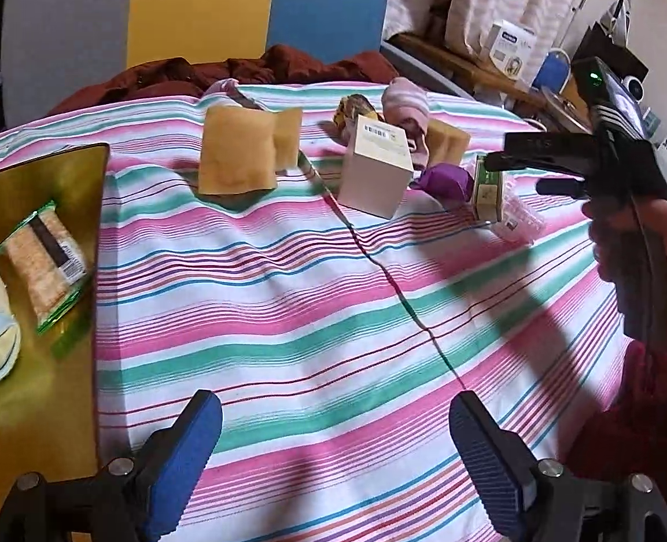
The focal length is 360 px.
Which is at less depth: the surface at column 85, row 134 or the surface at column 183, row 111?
It looks like the surface at column 85, row 134 is nearer.
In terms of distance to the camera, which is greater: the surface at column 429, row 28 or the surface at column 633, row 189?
The surface at column 429, row 28, I'd say.
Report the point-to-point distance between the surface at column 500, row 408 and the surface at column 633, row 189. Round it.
Straight line: 17 cm.
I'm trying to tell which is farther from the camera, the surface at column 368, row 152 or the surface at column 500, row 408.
The surface at column 368, row 152 lies farther out.
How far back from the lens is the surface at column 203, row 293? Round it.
It's roughly 20 cm from the lens.
